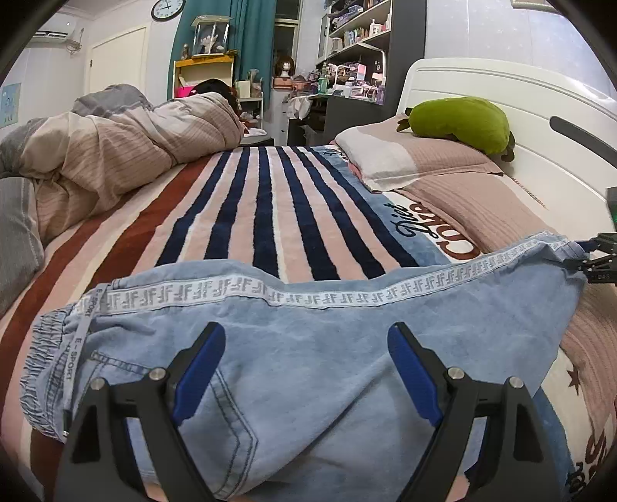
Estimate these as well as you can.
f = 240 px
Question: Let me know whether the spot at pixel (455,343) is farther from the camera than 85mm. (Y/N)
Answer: Y.

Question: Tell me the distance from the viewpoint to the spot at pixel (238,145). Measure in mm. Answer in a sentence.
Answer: The range from the camera to the spot at pixel (238,145) is 901mm.

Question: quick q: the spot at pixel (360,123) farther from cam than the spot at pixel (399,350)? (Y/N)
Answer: Y.

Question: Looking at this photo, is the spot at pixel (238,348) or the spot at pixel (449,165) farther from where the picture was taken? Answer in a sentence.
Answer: Comparing the spot at pixel (449,165) and the spot at pixel (238,348), the more distant object is the spot at pixel (449,165).

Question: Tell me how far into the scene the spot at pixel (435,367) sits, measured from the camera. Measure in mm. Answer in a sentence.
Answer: From the look of it, the spot at pixel (435,367) is 76mm from the camera.

